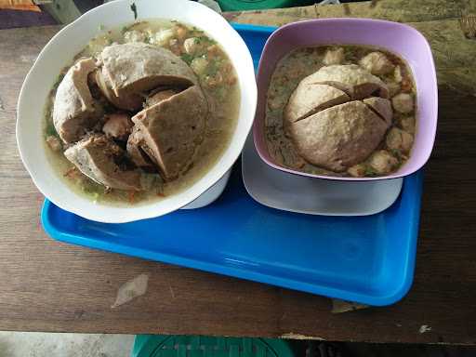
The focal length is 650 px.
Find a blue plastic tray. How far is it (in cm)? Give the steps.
Pixel: (271, 237)
Edge pixels: (42, 218), (413, 251)
Span in the image = sqrt((413 - 42)**2 + (251 - 218)**2) = 372 px
Physical span ~ 34.0 cm
Depth = focal length * physical span / span in the image = 650 * 34.0 / 372 = 59.4 cm
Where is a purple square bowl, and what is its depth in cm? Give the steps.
Pixel: (357, 35)
Edge pixels: (262, 54), (437, 93)
Span in the image = sqrt((437 - 262)**2 + (93 - 54)**2) = 179 px
Physical span ~ 16.7 cm
Depth = focal length * physical span / span in the image = 650 * 16.7 / 179 = 60.6 cm
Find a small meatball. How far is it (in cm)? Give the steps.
Pixel: (376, 63)
Edge pixels: (361, 59), (393, 67)
Span in the image = sqrt((393 - 361)**2 + (67 - 59)**2) = 33 px
Physical span ~ 3.1 cm
Depth = focal length * physical span / span in the image = 650 * 3.1 / 33 = 61.1 cm
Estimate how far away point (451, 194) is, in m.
0.608
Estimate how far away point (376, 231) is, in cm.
59.5
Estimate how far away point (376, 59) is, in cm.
61.1
